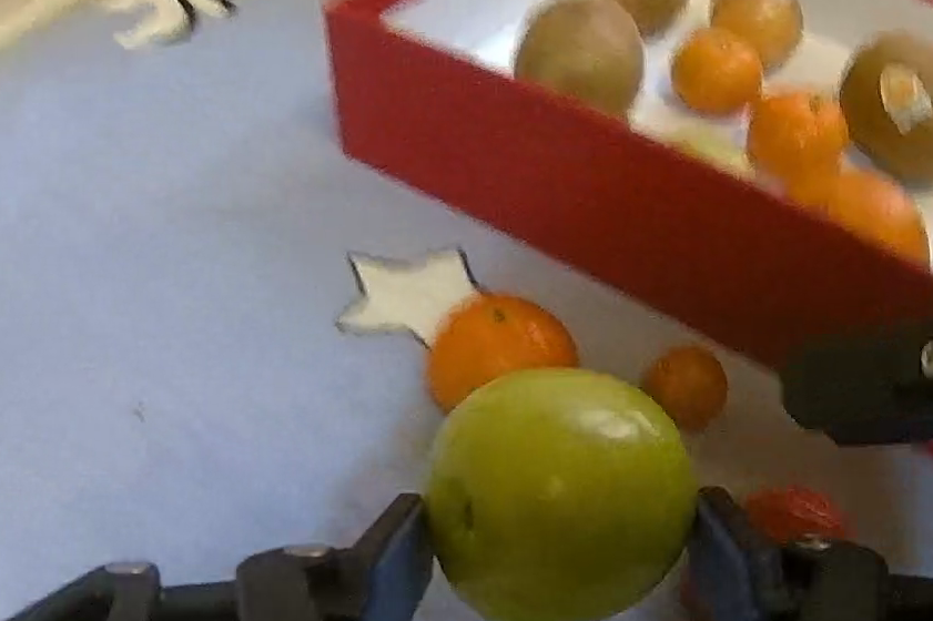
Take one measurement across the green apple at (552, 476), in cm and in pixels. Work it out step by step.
Real size: about 4.6 cm
Endpoints: (516, 371), (602, 620)
Size in the image = sqrt((602 - 516)^2 + (620 - 371)^2) = 263 px
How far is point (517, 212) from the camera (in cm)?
28.1
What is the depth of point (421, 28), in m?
0.32
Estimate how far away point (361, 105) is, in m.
0.29
